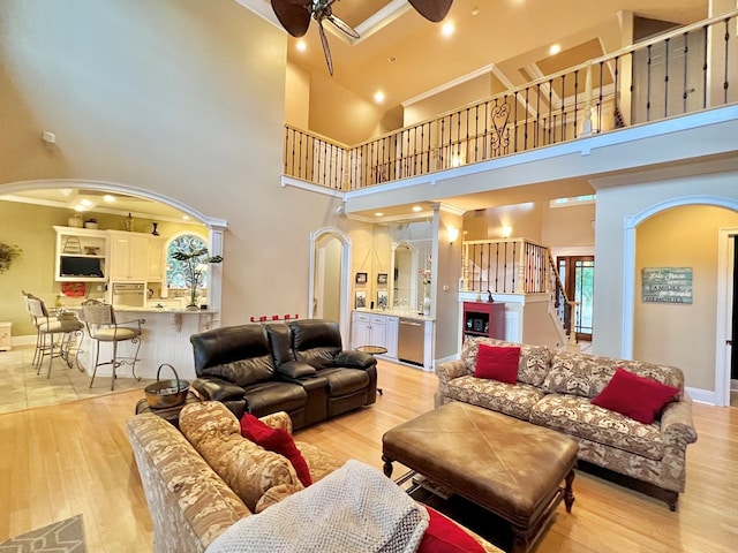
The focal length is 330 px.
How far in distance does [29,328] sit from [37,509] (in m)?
6.34

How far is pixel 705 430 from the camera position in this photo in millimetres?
3619

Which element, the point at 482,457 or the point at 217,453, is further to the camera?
the point at 482,457

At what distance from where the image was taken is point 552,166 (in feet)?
13.9

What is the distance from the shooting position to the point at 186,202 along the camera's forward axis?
193 inches

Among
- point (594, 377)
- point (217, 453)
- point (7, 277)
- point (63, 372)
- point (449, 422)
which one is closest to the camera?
point (217, 453)

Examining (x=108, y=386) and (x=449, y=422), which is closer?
(x=449, y=422)

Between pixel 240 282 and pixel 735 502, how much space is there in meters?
5.86

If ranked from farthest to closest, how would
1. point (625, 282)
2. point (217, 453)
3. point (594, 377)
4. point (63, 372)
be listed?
point (63, 372) → point (625, 282) → point (594, 377) → point (217, 453)

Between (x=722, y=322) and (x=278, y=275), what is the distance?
6.40m

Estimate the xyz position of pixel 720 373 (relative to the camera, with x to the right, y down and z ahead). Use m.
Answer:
(4.55, 1.26, 4.33)

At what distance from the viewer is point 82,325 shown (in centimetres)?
519

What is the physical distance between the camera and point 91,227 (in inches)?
270

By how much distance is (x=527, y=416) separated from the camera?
9.98 ft

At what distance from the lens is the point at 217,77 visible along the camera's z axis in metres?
5.21

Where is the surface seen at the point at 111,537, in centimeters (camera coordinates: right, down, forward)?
(-156, 158, 202)

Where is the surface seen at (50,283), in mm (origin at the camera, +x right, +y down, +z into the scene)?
(-6435, 151, 6734)

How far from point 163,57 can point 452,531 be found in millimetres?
6169

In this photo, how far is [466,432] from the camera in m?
2.38

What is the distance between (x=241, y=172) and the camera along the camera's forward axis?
548 cm

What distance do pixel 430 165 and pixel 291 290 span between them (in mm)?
4281

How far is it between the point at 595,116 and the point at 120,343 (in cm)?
1050

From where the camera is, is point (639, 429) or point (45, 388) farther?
point (45, 388)
